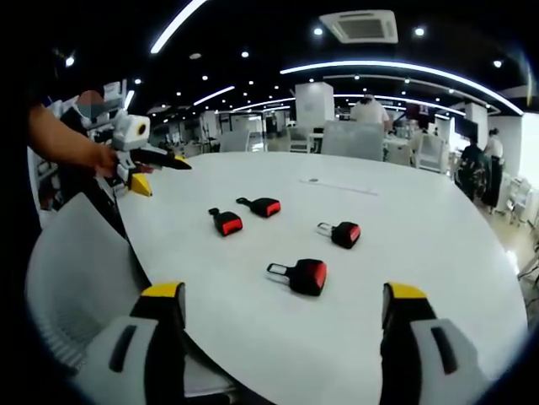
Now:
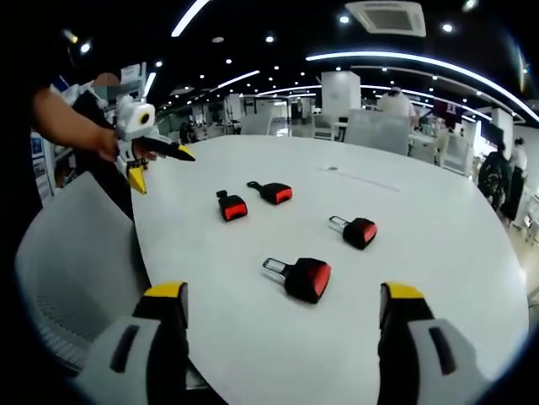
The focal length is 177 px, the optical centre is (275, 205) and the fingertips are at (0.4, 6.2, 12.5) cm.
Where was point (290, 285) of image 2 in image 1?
[294, 283]
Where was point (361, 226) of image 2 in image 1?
[347, 229]
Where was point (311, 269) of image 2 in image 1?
[310, 268]
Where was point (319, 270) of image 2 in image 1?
[317, 268]
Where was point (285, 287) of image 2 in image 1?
[290, 286]
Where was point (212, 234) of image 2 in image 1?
[212, 248]
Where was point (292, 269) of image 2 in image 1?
[293, 270]
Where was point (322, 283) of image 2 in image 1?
[322, 279]
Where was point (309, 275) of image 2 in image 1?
[309, 273]
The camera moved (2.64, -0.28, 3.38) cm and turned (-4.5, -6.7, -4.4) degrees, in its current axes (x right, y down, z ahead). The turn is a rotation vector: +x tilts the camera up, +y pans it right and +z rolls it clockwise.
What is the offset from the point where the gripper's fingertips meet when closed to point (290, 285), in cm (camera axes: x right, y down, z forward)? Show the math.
In image 1: (294, 283)
Lens distortion: small
Without the rotation = (294, 283) rotated by (4.5, 6.7, 4.4) degrees = (309, 270)
Disparity in x = 309 - 290 = 19 px
Pixels from centre = 309 - 275 = 34 px
Depth = (focal length * move right - pixels from centre * move ahead) / disparity = (177 * 2.64 - 34 * 3.38) / 19 = (467.28 - 114.92) / 19 = 352.36 / 19 = 18.5 cm
Right of the camera: about 1.7 cm
Down from the camera: about 8.9 cm
From the fingertips = (right, down, depth) - fingertips = (1.7, 8.9, 18.5) - (0.4, 6.2, 12.5) = (1.3, 2.7, 6.0) cm
Between the fingers? no
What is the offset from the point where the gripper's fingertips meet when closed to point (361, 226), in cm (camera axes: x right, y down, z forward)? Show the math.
In image 1: (347, 229)
Lens distortion: small
Without the rotation = (347, 229) rotated by (4.5, 6.7, 4.4) degrees = (370, 222)
Disparity in x = 370 - 361 = 9 px, too small to triangulate
Depth: about 25.4 cm
Right of the camera: about 13.4 cm
Down from the camera: about 3.2 cm
From the fingertips = (right, down, depth) - fingertips = (13.4, 3.2, 25.4) - (0.4, 6.2, 12.5) = (13.0, -3.0, 12.9) cm
Between the fingers? no
